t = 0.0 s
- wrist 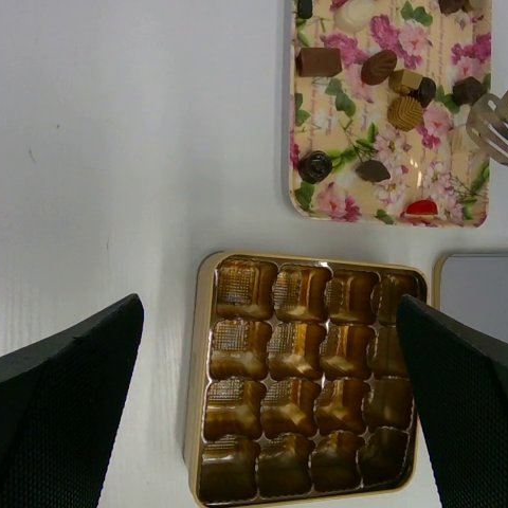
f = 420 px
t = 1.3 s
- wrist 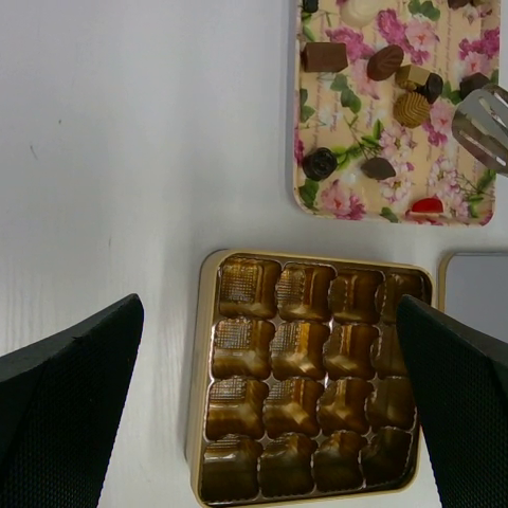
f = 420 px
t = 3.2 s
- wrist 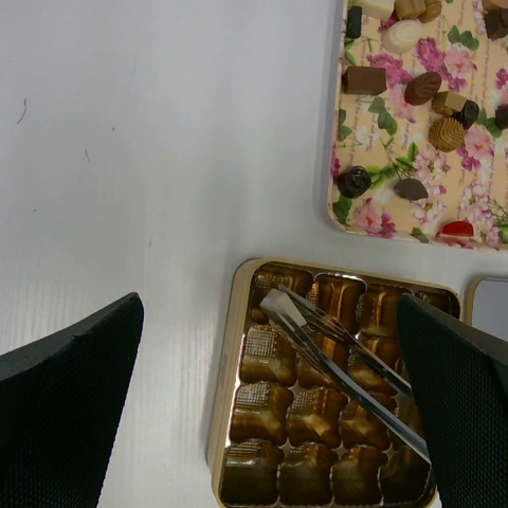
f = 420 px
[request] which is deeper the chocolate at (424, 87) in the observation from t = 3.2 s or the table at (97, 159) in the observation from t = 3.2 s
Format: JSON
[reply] {"estimate": "chocolate"}
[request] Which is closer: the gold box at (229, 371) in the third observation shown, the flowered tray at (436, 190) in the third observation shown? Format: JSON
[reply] {"estimate": "gold box"}
